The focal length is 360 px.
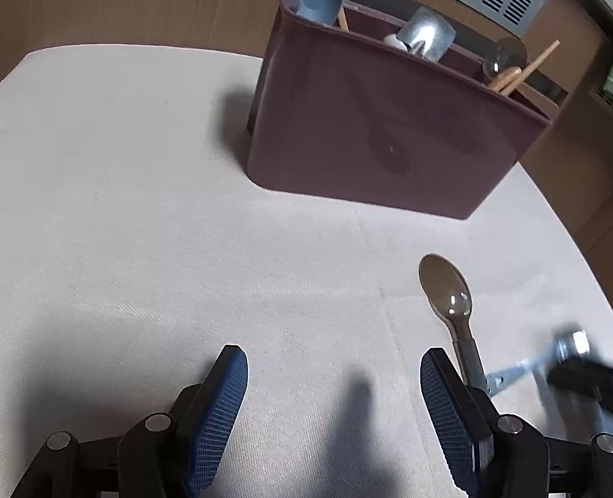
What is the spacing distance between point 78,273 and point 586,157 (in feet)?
2.56

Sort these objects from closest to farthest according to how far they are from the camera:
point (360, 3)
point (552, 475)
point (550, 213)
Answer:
1. point (552, 475)
2. point (360, 3)
3. point (550, 213)

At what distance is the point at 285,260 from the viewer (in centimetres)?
18.3

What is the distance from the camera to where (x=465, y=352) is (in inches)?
7.03

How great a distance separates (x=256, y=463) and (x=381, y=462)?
5.3 centimetres

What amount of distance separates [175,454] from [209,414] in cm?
1.5

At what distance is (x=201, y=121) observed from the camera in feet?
0.78

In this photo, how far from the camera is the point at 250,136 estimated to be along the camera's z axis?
9.58 inches

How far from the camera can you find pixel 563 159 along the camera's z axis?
0.53 m

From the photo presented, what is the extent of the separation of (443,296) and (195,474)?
0.17m

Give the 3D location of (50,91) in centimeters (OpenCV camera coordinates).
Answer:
(-20.9, -12.7, 21.3)

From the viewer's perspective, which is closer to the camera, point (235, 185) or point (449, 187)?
point (235, 185)

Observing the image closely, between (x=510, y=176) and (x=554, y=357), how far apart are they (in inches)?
9.31

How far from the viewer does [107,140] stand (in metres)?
0.20

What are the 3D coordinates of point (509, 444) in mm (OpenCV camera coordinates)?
(46, 45, 63)

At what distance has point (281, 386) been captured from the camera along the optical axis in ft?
0.46

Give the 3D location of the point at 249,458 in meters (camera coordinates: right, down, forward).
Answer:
(-0.022, 0.078, 0.117)

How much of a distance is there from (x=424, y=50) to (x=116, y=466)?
256 mm

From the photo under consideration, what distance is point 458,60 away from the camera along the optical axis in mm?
226

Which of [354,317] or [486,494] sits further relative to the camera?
[354,317]

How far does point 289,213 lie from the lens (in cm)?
20.5

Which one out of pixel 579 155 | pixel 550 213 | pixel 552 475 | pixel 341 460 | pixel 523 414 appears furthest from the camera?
pixel 579 155

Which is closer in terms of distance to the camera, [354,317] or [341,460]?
[341,460]
